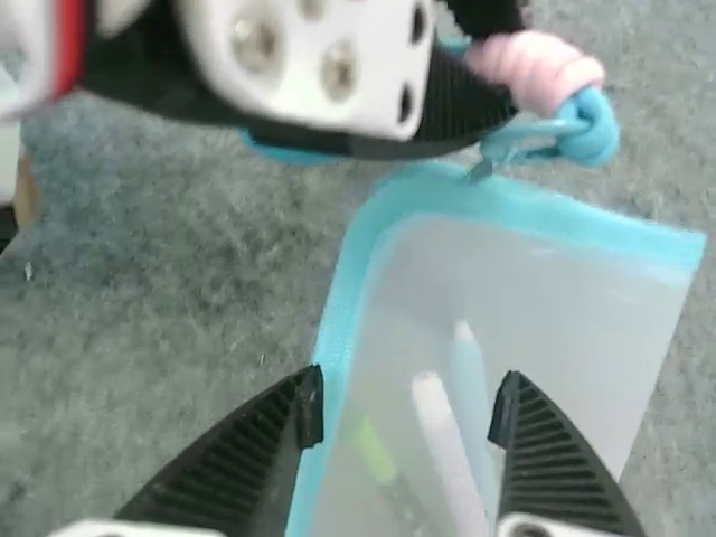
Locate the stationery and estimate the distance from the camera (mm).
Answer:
(442, 435), 227 mm

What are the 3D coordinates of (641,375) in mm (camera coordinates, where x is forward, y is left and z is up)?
(253, -137, -53)

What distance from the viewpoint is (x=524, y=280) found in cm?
23.7

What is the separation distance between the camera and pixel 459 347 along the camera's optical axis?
0.751 ft

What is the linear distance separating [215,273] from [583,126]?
0.14 metres

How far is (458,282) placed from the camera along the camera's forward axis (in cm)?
22.9

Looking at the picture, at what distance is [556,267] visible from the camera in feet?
0.79

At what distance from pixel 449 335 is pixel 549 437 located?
12.7 centimetres

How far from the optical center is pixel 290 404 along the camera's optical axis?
109 millimetres

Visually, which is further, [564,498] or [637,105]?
[637,105]

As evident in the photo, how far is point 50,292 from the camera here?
0.19 meters

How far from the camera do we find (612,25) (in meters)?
0.24

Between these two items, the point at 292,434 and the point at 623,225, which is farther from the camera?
the point at 623,225

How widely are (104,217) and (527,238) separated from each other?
181 millimetres

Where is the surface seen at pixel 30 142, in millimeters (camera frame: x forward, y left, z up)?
(186, 124, 47)

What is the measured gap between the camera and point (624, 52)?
0.803ft

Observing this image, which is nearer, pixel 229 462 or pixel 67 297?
pixel 229 462

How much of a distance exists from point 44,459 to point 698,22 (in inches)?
14.07
